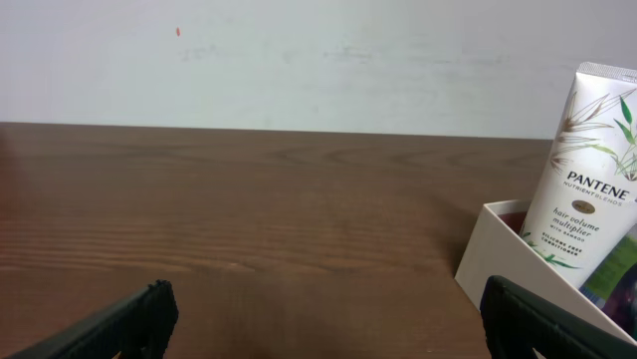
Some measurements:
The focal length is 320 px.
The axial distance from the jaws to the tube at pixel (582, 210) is 11 centimetres.
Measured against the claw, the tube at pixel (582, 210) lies right.
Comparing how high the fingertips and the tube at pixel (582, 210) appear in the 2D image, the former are lower.
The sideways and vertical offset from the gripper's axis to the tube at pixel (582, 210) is 18 centimetres right and 4 centimetres down.
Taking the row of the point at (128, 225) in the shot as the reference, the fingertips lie below it.
